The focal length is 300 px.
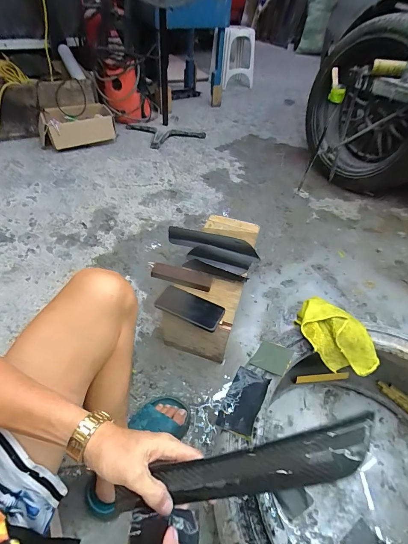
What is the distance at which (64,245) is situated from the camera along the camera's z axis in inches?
44.69

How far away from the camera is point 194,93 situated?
7.671 ft

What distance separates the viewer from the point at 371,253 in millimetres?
1176

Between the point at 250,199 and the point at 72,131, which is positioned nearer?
the point at 250,199

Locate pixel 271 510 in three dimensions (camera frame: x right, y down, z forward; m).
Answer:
(0.101, 0.354, 0.441)

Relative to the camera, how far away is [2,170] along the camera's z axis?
4.787 ft

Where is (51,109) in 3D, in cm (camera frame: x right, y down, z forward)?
(-83.0, -88.6, 162.0)

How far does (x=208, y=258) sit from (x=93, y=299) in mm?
466

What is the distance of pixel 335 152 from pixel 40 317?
1.440 meters

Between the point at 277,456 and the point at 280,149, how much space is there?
5.920 ft

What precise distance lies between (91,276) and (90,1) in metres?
1.824

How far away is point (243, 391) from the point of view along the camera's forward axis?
21.68 inches

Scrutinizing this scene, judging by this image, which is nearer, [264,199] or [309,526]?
[309,526]

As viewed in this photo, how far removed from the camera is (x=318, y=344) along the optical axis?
0.605 meters

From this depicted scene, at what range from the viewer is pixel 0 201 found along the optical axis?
50.15 inches

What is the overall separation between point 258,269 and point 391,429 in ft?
1.984

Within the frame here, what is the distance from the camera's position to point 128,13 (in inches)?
61.59

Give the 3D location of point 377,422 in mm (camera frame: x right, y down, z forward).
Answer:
(434, 377, 742)

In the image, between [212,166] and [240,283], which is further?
[212,166]

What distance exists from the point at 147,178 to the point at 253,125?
90.1 cm

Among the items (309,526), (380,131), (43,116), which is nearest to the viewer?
(309,526)

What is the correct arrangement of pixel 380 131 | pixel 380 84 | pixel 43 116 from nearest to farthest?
pixel 380 84 → pixel 380 131 → pixel 43 116

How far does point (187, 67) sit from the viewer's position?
232.9 cm
